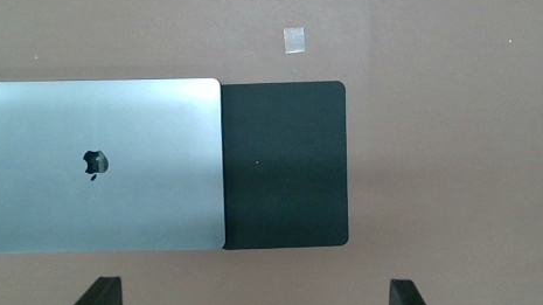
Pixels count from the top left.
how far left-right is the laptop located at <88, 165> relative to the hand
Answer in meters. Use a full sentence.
The lateral move that lines the hand up with the laptop located at <88, 165> is 0.228 meters to the left.

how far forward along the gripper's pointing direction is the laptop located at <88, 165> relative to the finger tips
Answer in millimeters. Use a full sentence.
Counting only the direction the gripper points, the laptop located at <88, 165> is ahead of the jaw tips by 379 millimeters.

